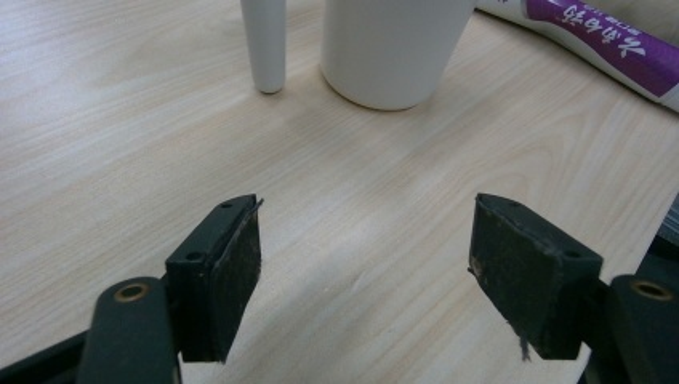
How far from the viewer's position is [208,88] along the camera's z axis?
18.6cm

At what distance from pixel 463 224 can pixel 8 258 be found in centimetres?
17.9

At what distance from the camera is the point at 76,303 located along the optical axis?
0.119m

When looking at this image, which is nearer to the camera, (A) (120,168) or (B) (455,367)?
(B) (455,367)

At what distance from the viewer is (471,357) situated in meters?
0.126

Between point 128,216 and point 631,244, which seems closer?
point 128,216

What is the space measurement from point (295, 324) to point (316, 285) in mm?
16

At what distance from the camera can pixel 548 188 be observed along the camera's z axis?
178 millimetres

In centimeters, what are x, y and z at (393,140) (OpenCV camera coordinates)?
(2.8, -2.7, 18.2)

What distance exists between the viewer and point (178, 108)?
176 millimetres

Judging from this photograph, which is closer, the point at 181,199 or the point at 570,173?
the point at 181,199

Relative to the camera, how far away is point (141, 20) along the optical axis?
8.38 inches

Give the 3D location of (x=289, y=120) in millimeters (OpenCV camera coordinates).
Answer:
(-26, -37, 180)

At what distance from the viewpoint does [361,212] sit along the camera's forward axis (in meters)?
0.155

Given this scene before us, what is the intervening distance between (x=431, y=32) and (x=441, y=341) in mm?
130

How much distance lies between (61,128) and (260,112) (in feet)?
0.297

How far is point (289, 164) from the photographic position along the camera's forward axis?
0.165 metres

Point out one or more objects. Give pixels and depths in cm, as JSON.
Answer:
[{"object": "cup", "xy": [393, 48], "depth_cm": 16.1}]
